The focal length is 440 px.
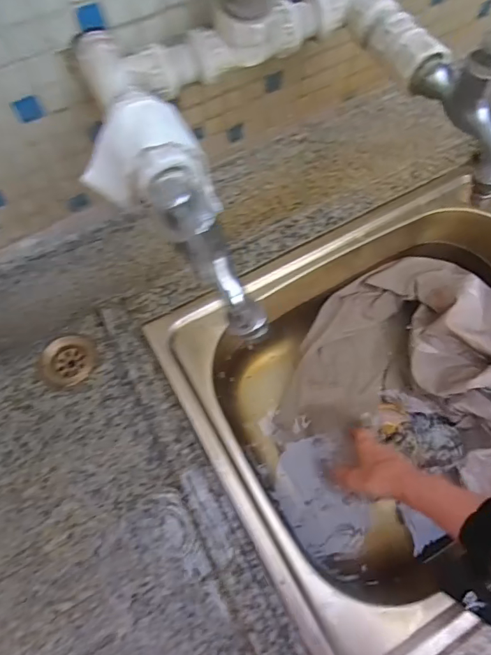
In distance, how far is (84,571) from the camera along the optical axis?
0.46m

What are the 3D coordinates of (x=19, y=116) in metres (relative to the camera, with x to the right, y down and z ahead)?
(-0.173, -0.161, 0.336)

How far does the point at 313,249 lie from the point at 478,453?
0.35 metres

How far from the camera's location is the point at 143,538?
46.6cm

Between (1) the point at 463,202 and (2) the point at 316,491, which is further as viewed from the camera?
(1) the point at 463,202

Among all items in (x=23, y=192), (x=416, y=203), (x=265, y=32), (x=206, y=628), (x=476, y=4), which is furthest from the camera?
(x=416, y=203)

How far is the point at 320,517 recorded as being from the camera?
57.9cm

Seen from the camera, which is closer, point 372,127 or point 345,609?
point 345,609

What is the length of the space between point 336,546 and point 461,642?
0.514 feet

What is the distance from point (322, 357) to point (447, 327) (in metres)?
0.19

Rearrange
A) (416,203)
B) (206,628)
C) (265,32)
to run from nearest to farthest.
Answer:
(265,32) < (206,628) < (416,203)

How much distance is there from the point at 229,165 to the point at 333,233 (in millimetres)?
208

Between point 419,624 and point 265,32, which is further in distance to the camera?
point 419,624

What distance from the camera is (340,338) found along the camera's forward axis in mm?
687

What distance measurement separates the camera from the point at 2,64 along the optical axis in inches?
11.82

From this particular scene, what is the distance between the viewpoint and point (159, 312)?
0.58 m

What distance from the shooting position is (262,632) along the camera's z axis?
0.41 metres

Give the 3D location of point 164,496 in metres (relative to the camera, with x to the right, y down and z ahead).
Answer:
(-0.089, 0.186, 0.482)

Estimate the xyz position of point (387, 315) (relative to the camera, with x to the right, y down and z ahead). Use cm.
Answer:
(22.6, -2.0, 70.0)

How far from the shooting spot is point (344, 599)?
1.489 ft

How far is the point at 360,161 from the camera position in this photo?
0.60m

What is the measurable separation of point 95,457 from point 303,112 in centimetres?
45.8

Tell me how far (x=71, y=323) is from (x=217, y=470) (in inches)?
10.32
